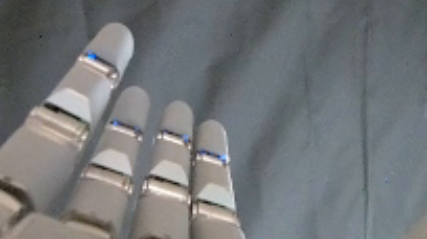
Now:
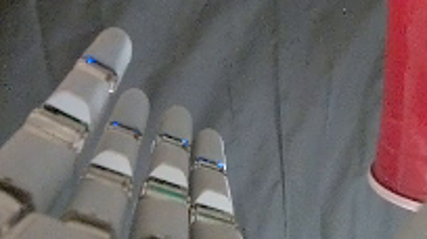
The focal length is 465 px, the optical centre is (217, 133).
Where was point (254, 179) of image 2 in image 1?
[332, 189]
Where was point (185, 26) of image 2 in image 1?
[256, 4]
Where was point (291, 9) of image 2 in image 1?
out of view
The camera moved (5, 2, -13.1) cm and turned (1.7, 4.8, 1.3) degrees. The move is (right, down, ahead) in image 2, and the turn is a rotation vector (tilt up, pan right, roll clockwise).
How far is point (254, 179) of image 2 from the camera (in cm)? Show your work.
In image 1: (332, 189)
Lens distortion: small, but non-square pixels can throw off triangulation
Depth ≈ 86.4 cm
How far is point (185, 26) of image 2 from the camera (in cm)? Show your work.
In image 1: (256, 4)
Lens distortion: small, but non-square pixels can throw off triangulation
Depth ≈ 76.4 cm
